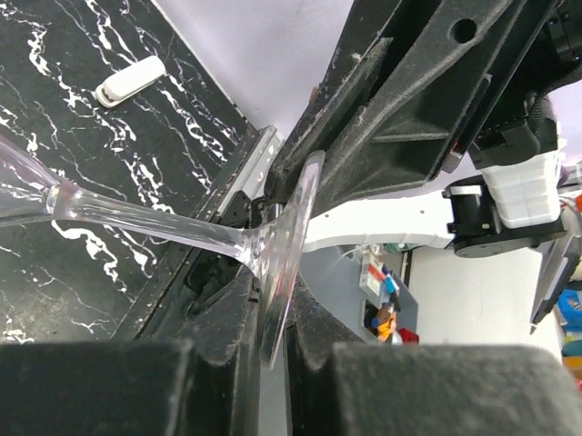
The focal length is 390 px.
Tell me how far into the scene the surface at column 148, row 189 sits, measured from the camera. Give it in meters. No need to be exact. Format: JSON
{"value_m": 0.52}
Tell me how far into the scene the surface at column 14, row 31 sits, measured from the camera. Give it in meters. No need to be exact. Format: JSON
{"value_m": 0.43}
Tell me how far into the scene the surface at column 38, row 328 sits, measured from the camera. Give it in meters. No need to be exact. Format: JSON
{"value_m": 0.38}
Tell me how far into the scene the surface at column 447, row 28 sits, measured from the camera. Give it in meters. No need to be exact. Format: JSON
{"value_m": 0.13}
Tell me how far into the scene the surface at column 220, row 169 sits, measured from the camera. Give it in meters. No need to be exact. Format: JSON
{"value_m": 0.64}
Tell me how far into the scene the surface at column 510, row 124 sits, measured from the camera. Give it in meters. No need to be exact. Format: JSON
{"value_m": 0.25}
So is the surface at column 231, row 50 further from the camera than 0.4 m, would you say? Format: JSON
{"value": true}
